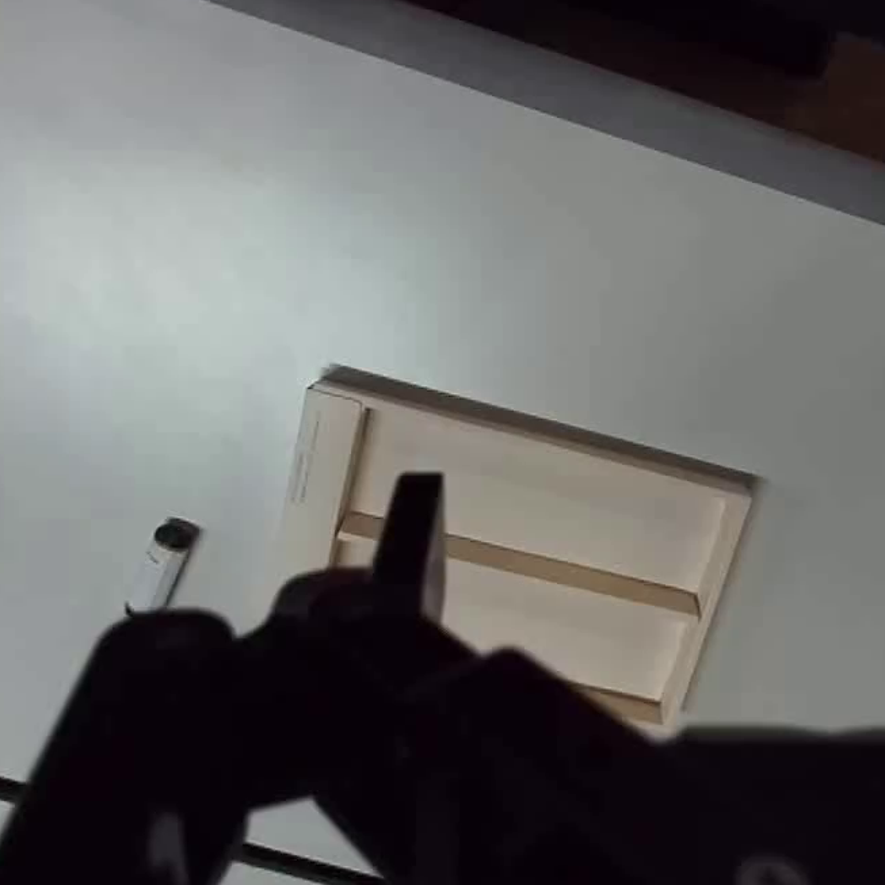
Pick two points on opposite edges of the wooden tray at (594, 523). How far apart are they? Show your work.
True span: about 29.2 cm
Edges: (289, 490), (715, 605)
Span in the image = sqrt((715 - 289)^2 + (605 - 490)^2) = 441 px
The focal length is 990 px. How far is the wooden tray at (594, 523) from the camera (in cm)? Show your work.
Depth = focal length * true span / span in the image = 990 * 29.2 / 441 = 65.6 cm
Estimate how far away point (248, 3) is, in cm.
56.8
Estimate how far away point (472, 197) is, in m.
0.598
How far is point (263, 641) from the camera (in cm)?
11.7
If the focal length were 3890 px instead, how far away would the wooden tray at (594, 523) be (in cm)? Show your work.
Depth = focal length * true span / span in the image = 3890 * 29.2 / 441 = 257.6 cm
